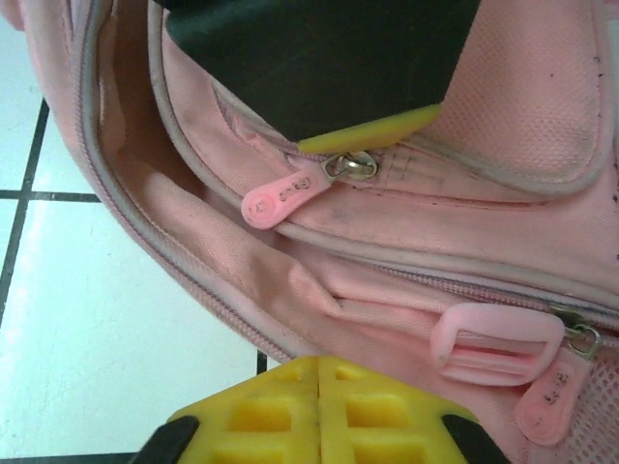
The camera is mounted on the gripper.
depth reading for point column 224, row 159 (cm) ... 12.4
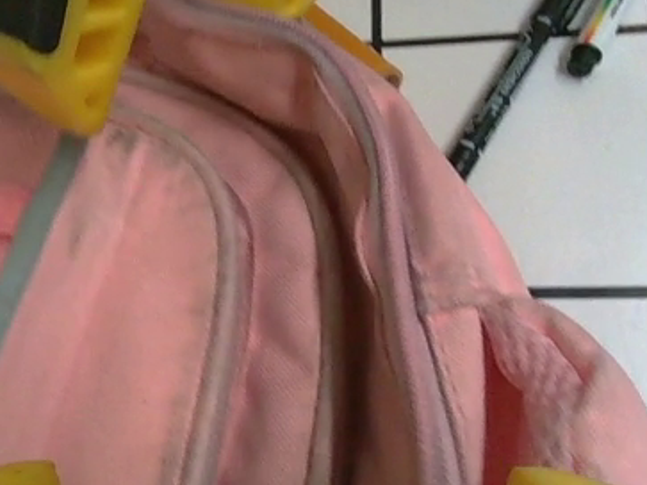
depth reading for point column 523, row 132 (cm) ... 24.7
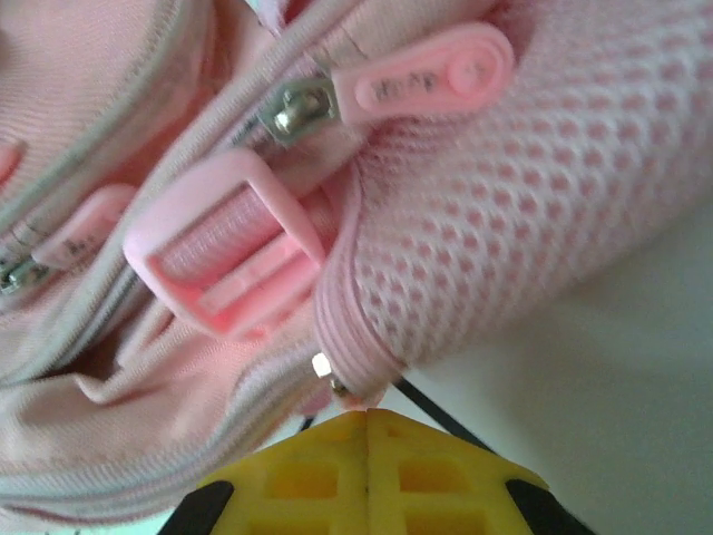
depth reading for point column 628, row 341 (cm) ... 9.4
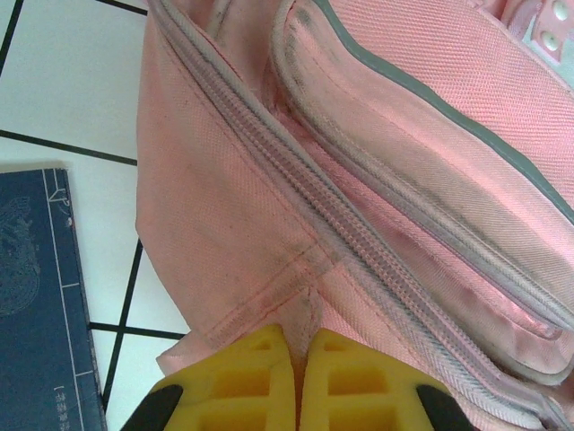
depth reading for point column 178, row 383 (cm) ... 6.5
